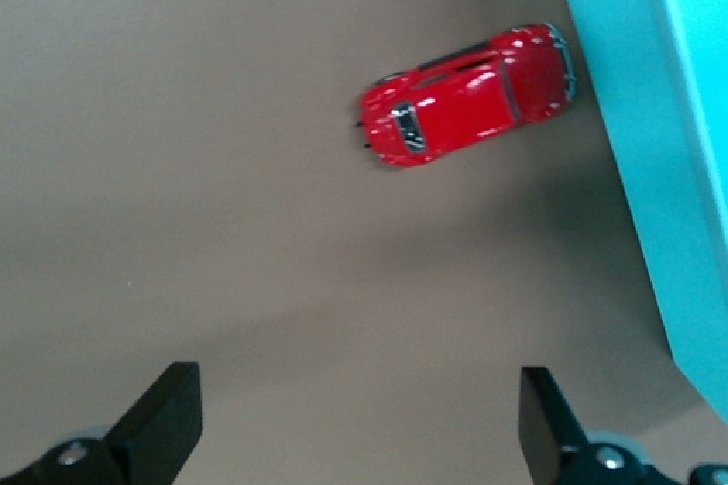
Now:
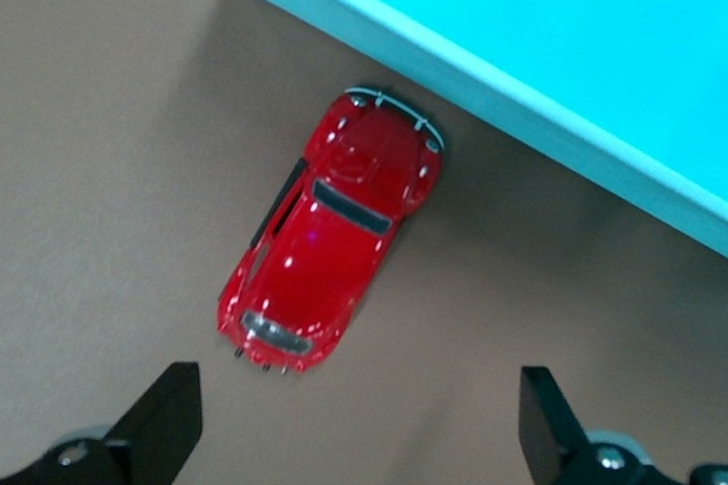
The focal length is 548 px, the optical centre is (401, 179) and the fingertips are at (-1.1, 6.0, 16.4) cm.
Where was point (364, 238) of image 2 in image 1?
[502, 114]
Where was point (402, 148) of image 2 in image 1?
[553, 82]
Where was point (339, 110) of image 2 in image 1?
[536, 31]
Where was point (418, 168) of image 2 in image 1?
[553, 101]
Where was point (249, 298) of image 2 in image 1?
[414, 94]
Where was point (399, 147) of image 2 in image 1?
[552, 80]
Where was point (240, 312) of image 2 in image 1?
[399, 98]
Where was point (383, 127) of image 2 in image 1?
[552, 62]
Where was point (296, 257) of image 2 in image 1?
[461, 93]
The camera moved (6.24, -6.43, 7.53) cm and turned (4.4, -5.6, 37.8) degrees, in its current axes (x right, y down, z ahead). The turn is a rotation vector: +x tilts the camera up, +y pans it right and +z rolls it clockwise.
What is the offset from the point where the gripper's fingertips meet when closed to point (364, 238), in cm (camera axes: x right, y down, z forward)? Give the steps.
Same point in image 1: (502, 114)
Lens distortion: small
Without the rotation = (502, 114) rotated by (-4.4, 5.6, -37.8) degrees = (505, 87)
Shift in y = 87 - 238 = -151 px
Pixels from centre = 87 - 179 = -92 px
Depth = (focal length * move down - pixels from centre * move ahead) / shift = (548 * (-6.43) - (-92) * 7.53) / (-151) = (-3523.64 - (-692.76)) / (-151) = -2830.88 / (-151) = 18.7 cm
Right of the camera = (x - centre x) * depth / focal length = (364 - 401) * 18.7 / 548 = -1.3 cm
Down from the camera = (y - centre y) * depth / focal length = (238 - 179) * 18.7 / 548 = 2.0 cm
From the fingertips = (right, down, depth) - fingertips = (-1.3, 2.0, 18.7) - (-1.1, 6.0, 16.4) = (-0.2, -4.0, 2.3) cm
Would the fingertips close on that exact spot? no
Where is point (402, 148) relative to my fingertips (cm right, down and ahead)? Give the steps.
Same point in image 1: (553, 82)
Lens distortion: small
Without the rotation = (553, 82) rotated by (-4.4, 5.6, -37.8) degrees = (525, 30)
Shift in x = 525 - 402 = 123 px
Pixels from centre = 525 - 401 = 124 px
Depth = (focal length * move right - pixels from centre * move ahead) / shift = (548 * 6.24 - 124 * 7.53) / 123 = (3419.52 - 933.72) / 123 = 2485.8 / 123 = 20.2 cm
Right of the camera = (x - centre x) * depth / focal length = (402 - 401) * 20.2 / 548 = 0.0 cm
Down from the camera = (y - centre y) * depth / focal length = (148 - 179) * 20.2 / 548 = -1.1 cm
From the fingertips = (right, down, depth) - fingertips = (0.0, -1.1, 20.2) - (-1.1, 6.0, 16.4) = (1.1, -7.1, 3.8) cm
Would the fingertips close on that exact spot? no
